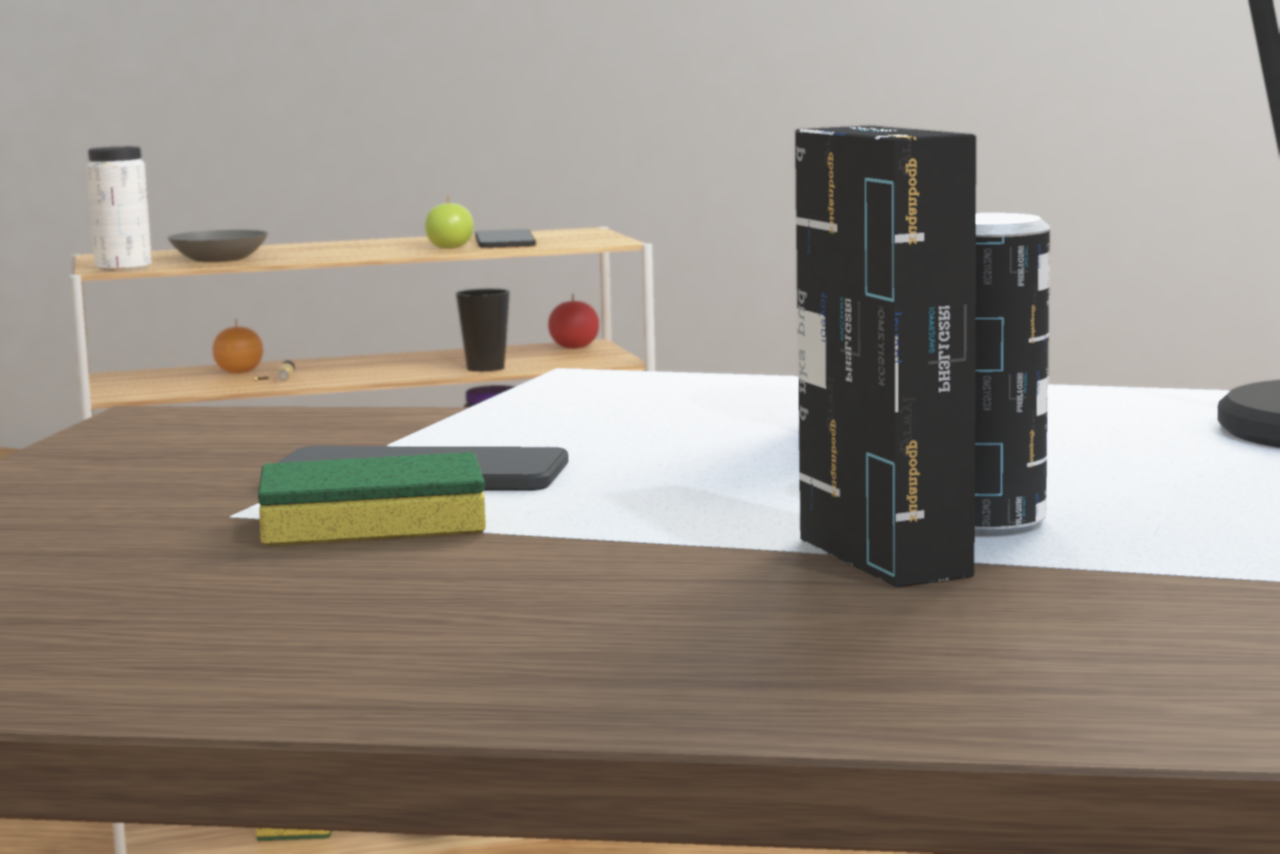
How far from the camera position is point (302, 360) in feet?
9.344

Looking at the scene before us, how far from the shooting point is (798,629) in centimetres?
77.8

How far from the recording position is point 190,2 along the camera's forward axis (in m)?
4.966

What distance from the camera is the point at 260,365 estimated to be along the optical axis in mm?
2816

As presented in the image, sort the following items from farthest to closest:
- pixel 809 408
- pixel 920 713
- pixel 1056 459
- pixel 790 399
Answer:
pixel 790 399 > pixel 1056 459 > pixel 809 408 > pixel 920 713

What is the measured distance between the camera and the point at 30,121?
530.2 cm

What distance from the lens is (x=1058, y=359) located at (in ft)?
13.223

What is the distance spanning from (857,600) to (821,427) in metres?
0.091

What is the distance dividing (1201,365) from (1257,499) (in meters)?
3.034

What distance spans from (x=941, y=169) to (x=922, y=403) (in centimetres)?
9.0

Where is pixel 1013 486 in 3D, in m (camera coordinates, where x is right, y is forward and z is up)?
(0.159, 0.897, -0.025)

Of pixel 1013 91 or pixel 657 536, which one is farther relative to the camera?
pixel 1013 91

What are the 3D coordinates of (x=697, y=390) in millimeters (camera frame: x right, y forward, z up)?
(35, 1268, 22)

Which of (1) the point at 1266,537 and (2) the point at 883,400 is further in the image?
(1) the point at 1266,537

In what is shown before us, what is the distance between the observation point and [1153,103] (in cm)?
384.8

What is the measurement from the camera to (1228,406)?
43.07 inches

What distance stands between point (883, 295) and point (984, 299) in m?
0.084

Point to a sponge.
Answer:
(371, 499)
